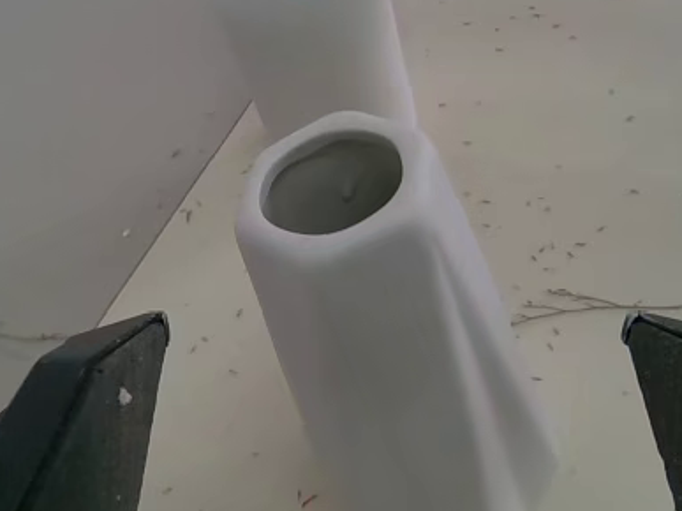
Q: Of the spot at (349, 125) and the spot at (566, 307), which is a longer way from the camera?
A: The spot at (566, 307).
Q: I need to know which of the spot at (464, 427) and the spot at (372, 51) is farther from the camera.
A: The spot at (372, 51).
Q: camera distance: the spot at (254, 235) less than the spot at (631, 229)?
A: Yes.
Q: Let me know the depth of the spot at (534, 303). (Unit: cm)
A: About 27.5 centimetres.
